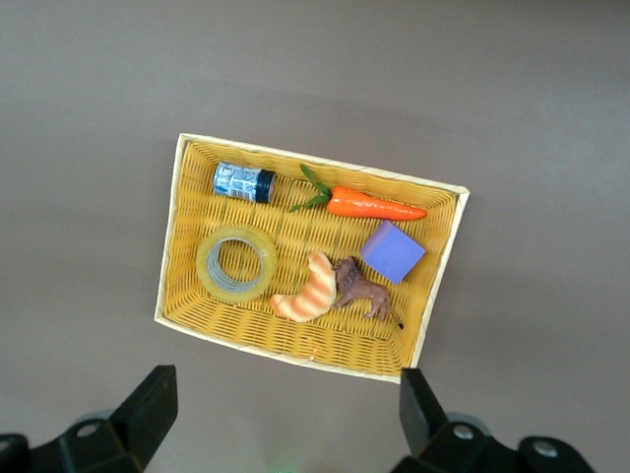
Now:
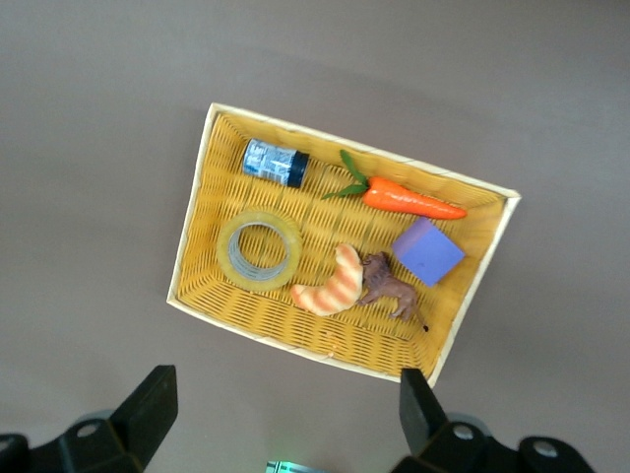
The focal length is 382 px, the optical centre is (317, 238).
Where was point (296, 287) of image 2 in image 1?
[275, 296]
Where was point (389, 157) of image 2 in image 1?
[344, 166]
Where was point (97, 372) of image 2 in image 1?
[96, 397]
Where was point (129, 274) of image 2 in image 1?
[120, 298]
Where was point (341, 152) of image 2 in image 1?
[301, 166]
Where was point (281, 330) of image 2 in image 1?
[263, 339]
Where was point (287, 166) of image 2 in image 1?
[254, 183]
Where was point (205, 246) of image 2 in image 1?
[187, 266]
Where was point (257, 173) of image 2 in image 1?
[227, 193]
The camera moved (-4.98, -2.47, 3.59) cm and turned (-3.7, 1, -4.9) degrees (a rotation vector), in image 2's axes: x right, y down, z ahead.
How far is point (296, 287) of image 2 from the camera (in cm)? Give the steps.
Match in image 1: (275, 296)
Lens distortion: small
Corrected for the turn = (275, 296) rotated by (3.7, -1, 4.9) degrees = (265, 267)
Parallax in x = 265 - 296 = -31 px
Pixels from centre = 265 - 317 = -52 px
Depth = (focal length × move right - pixels from centre × move ahead) / parallax = (382 × (-4.98) - (-52) × 3.59) / (-31) = (-1902.36 - (-186.68)) / (-31) = -1715.68 / (-31) = 55.3 cm
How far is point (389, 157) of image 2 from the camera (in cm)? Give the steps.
Match in image 1: (344, 166)
Lens distortion: small
Corrected for the turn = (344, 166) rotated by (3.7, -1, 4.9) degrees = (345, 143)
Parallax in x = 345 - 389 = -44 px
Pixels from centre = 345 - 317 = 28 px
Depth = (focal length × move right - pixels from centre × move ahead) / parallax = (382 × (-4.98) - 28 × 3.59) / (-44) = (-1902.36 - 100.52) / (-44) = -2002.88 / (-44) = 45.5 cm
